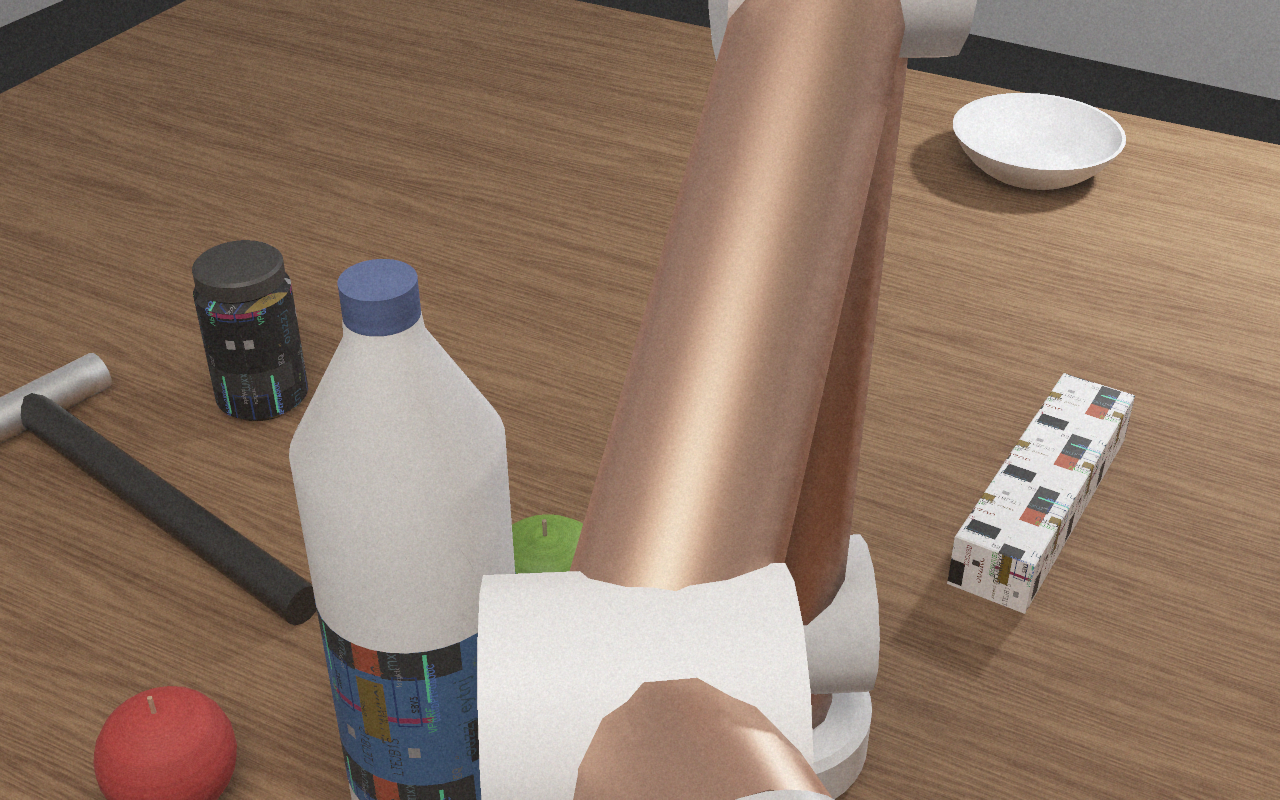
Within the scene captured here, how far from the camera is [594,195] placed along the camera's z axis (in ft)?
4.118

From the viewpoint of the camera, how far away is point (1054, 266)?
45.80 inches

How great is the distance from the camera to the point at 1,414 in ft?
3.204

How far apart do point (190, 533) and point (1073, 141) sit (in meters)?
0.822

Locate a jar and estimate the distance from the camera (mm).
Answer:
(249, 330), 959 mm

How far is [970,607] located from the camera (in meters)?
0.866

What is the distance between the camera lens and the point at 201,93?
1.414 m

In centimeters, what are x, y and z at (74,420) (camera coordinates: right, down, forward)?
(-36.5, 1.3, 97.0)

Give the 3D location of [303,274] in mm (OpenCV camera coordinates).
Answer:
(-259, -97, 1157)

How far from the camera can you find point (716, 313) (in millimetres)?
429

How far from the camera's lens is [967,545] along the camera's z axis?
857 mm

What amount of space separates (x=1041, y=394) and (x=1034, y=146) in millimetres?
364

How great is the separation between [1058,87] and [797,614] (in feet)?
9.956

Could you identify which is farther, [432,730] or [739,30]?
[432,730]

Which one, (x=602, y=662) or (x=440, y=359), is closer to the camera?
(x=602, y=662)

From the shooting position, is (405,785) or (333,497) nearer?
(333,497)

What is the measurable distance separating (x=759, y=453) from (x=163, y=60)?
4.010 feet

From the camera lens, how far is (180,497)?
2.977ft

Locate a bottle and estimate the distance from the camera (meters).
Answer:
[401,540], 0.590 meters
